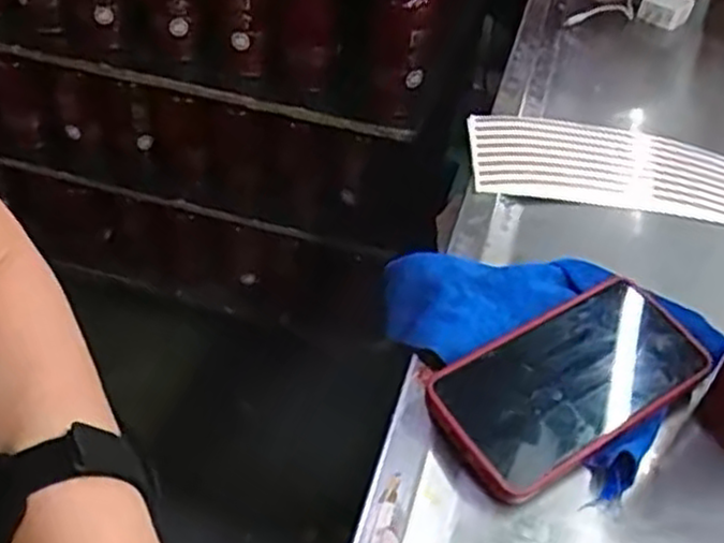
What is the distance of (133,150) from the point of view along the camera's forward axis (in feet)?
3.96

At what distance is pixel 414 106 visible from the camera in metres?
1.01

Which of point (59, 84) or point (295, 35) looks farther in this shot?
point (59, 84)

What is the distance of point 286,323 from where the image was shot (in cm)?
130.5

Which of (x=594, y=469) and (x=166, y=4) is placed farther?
(x=166, y=4)

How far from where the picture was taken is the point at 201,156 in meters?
1.17

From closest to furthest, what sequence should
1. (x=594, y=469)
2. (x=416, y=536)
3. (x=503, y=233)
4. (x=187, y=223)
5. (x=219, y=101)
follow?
(x=416, y=536) → (x=594, y=469) → (x=503, y=233) → (x=219, y=101) → (x=187, y=223)

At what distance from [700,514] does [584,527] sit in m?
0.07

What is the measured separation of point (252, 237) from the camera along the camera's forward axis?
1286 millimetres

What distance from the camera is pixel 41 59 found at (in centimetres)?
110.4

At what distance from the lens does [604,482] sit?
1.374 ft

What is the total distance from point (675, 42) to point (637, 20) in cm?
4.9

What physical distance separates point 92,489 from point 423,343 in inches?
8.73

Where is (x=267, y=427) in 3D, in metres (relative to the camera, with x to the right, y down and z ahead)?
(-0.154, 0.255, 1.268)

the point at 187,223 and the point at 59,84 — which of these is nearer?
the point at 59,84

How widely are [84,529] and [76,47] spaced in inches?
36.74

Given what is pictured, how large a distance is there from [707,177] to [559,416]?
0.33m

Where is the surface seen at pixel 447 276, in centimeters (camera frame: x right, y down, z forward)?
(5.4, 0.3, 49.6)

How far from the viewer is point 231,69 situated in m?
1.05

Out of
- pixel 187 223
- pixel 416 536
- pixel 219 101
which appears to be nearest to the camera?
pixel 416 536

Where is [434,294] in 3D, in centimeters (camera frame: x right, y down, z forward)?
(4.5, 1.4, 48.6)

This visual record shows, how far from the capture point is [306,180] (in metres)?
1.14

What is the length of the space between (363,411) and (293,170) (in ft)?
1.33
